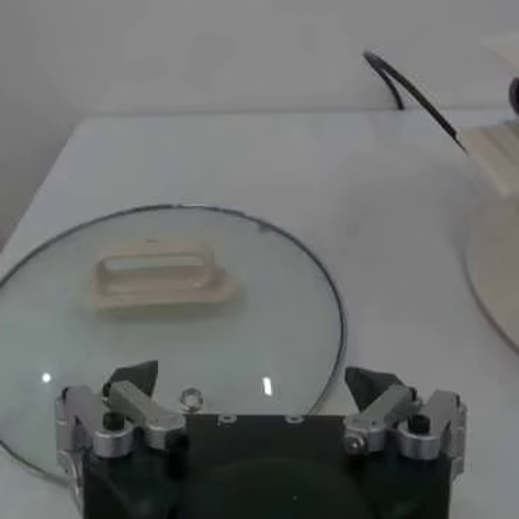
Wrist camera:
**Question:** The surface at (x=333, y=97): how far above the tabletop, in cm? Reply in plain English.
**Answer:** Measured up from the tabletop, the surface at (x=333, y=97) is at 1.8 cm.

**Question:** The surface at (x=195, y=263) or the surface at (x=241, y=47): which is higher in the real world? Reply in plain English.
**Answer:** Of the surface at (x=195, y=263) and the surface at (x=241, y=47), the surface at (x=241, y=47) is higher.

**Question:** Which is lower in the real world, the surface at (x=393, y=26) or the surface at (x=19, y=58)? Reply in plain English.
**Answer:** Of the surface at (x=393, y=26) and the surface at (x=19, y=58), the surface at (x=19, y=58) is lower.

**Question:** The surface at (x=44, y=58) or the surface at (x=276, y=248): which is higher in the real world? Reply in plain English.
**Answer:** Of the surface at (x=44, y=58) and the surface at (x=276, y=248), the surface at (x=44, y=58) is higher.

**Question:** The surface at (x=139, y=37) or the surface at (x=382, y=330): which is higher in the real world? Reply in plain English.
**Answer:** Of the surface at (x=139, y=37) and the surface at (x=382, y=330), the surface at (x=139, y=37) is higher.

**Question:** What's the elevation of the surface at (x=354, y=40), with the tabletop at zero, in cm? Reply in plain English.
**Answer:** Relative to the tabletop, the height of the surface at (x=354, y=40) is 9.1 cm.

